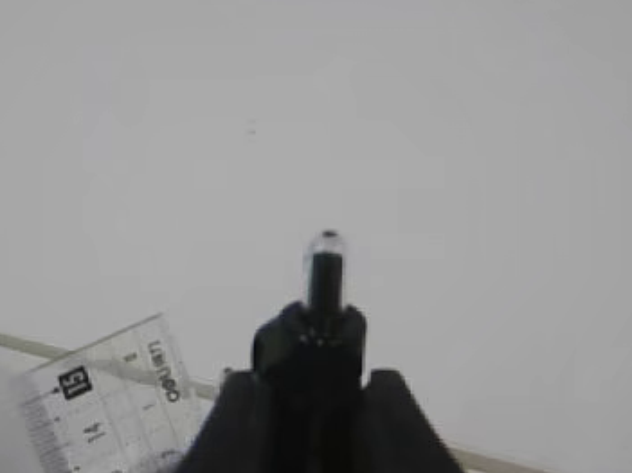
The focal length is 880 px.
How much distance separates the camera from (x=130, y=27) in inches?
23.29

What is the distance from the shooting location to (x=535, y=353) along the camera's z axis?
337 mm

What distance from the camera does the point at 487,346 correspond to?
1.122 ft

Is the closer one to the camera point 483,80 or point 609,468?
point 609,468

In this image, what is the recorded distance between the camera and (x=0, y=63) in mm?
566

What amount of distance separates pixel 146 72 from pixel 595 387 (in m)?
0.337

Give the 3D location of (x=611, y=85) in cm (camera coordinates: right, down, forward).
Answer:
(16.1, -8.3, 48.3)

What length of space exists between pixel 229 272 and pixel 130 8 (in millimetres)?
303

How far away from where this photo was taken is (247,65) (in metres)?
0.537

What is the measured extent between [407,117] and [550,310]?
0.159 metres

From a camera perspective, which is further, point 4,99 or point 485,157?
point 4,99

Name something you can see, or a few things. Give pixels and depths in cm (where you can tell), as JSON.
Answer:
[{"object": "black pen", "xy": [323, 290], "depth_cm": 11.2}, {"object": "clear ruler", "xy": [117, 418]}]

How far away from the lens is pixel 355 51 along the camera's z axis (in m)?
0.539

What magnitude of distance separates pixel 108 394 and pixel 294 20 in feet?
1.476

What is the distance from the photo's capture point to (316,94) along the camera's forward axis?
50.3cm

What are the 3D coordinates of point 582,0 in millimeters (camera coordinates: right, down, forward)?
(171, -151, 565)

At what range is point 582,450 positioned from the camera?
30.2 cm

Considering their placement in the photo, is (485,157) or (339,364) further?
(485,157)
